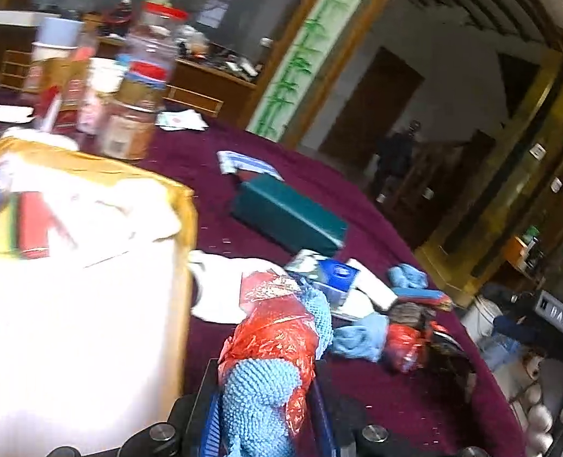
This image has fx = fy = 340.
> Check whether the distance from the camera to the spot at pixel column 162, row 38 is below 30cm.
no
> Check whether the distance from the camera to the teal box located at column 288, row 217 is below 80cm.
yes
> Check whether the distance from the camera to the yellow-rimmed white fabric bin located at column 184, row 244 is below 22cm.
no
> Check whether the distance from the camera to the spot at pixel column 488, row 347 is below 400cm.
yes
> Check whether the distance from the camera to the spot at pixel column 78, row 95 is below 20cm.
no
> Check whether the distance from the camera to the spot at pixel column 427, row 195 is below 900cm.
yes
